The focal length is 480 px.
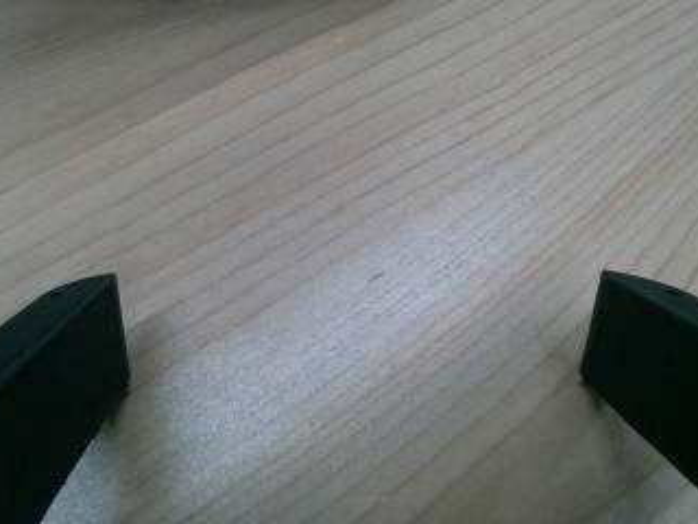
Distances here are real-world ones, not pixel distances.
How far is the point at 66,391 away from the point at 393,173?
0.097 metres

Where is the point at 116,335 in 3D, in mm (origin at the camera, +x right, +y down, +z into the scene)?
(-42, 13, 81)

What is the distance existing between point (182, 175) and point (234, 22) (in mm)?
67

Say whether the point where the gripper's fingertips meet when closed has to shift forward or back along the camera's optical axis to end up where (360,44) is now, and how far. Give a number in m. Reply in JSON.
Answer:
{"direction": "forward", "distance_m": 0.045}

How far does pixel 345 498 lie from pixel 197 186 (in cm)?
8.5

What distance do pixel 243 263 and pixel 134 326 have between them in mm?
30

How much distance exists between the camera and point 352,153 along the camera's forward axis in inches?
5.35

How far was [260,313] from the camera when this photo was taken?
4.41 inches

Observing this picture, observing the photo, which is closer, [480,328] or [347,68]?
[480,328]

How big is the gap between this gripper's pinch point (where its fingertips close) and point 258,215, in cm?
3.2

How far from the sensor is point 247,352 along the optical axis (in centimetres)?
10.8

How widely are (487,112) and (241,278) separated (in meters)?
0.090

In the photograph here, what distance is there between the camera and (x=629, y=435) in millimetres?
107

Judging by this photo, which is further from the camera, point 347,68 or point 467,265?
point 347,68

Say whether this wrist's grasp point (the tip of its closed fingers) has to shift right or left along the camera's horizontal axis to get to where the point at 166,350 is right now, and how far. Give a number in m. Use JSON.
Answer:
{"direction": "left", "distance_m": 0.041}

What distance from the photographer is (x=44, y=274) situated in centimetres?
11.1

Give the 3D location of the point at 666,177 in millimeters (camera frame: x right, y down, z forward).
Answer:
(89, -24, 141)

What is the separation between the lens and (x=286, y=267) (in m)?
0.118

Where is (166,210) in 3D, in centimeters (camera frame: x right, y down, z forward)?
(-4.9, -1.4, 12.2)

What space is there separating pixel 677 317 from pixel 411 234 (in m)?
0.062

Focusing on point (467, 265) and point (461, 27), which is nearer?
point (467, 265)

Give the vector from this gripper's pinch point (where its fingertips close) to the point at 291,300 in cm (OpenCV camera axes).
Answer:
(-1.3, 0.2, 0.0)

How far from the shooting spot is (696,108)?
6.15 inches

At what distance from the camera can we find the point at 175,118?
0.137m

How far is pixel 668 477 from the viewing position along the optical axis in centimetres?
10.2
